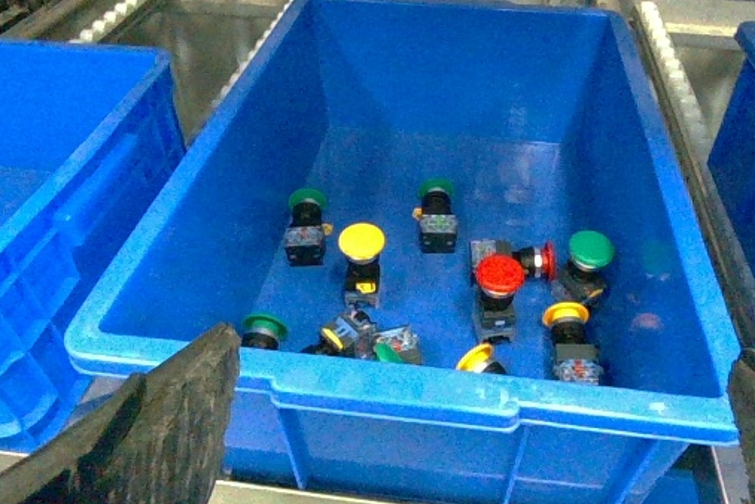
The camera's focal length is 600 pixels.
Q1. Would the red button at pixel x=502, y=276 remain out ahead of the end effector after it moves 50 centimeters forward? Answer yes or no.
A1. no

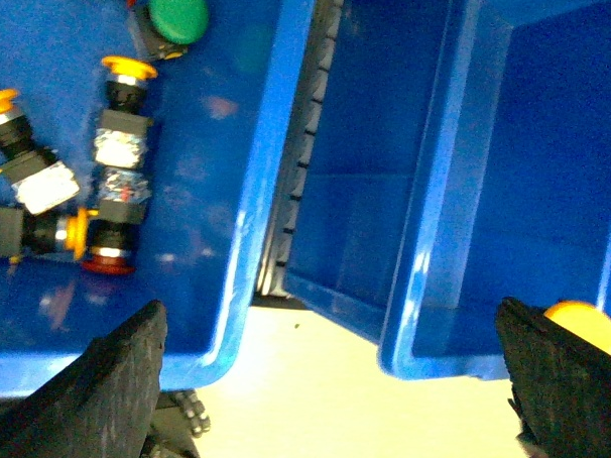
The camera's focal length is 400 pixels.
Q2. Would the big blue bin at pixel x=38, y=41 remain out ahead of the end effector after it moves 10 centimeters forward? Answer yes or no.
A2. yes

